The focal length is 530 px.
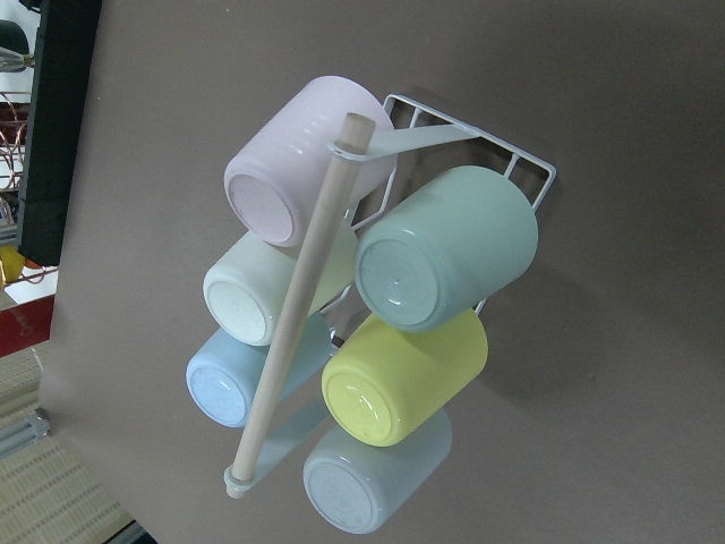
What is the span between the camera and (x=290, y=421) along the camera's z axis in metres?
0.381

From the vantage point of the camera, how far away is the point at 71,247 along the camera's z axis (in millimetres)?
649

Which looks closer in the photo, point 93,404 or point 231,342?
point 231,342

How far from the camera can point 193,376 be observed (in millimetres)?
340

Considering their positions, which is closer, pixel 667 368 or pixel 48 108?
pixel 667 368

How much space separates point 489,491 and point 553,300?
180mm

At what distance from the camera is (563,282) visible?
0.367 metres

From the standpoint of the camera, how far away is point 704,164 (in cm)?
30.8

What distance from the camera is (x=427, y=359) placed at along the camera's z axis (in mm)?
282

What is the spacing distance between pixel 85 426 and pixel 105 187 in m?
0.376

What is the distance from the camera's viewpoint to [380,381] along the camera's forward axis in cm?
26.7

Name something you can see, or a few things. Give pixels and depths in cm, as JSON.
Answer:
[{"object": "green cup", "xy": [448, 249], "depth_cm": 23.3}, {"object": "rack", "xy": [454, 133], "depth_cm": 33.1}]

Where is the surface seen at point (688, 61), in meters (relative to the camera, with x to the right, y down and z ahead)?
(0.185, -0.122, 0.299)

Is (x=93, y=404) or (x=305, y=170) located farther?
(x=93, y=404)

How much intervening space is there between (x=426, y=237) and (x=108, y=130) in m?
0.462

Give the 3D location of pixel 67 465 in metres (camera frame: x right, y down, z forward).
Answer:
(-0.712, 0.457, 1.264)

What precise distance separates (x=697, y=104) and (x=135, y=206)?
51.5 cm

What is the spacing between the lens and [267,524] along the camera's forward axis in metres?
0.609
